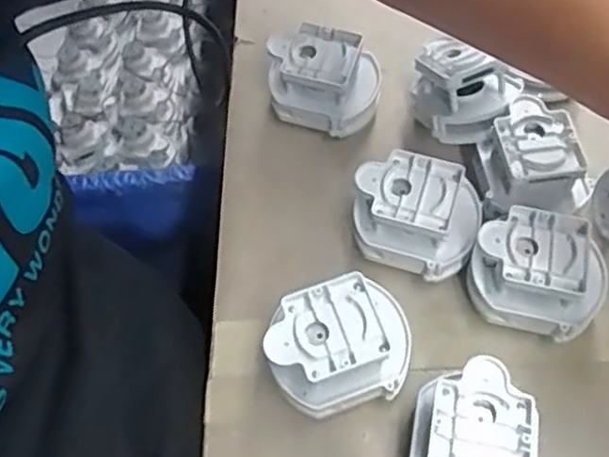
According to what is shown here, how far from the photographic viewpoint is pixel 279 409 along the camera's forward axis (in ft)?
1.241

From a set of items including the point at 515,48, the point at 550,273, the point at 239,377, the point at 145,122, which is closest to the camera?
the point at 515,48

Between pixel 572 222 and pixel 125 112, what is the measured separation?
0.577m

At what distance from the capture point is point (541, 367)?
37.4 cm

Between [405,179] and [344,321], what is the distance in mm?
88

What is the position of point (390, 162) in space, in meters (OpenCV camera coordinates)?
(0.048, -0.037, 0.387)

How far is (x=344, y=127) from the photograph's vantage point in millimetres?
438

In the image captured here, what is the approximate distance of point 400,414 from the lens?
36.8cm

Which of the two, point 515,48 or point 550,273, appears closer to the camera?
point 515,48

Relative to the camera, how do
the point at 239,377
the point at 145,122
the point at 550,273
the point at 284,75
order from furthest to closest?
1. the point at 145,122
2. the point at 284,75
3. the point at 239,377
4. the point at 550,273

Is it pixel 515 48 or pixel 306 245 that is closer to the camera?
pixel 515 48

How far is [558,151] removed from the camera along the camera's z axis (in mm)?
385

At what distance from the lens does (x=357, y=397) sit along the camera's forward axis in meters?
0.354

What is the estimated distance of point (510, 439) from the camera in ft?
1.031

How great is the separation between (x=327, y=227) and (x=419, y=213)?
7.2cm

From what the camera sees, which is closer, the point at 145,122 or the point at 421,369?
the point at 421,369

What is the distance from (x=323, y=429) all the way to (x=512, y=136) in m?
0.189

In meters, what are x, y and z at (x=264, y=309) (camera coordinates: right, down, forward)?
(-0.022, 0.044, 0.400)

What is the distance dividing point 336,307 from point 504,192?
12.8 centimetres

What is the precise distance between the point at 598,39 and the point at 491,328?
17.4 cm

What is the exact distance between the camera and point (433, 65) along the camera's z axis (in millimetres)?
422

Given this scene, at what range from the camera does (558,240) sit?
358 millimetres

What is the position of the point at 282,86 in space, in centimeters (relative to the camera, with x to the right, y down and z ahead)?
(-1.3, -9.0, 43.9)
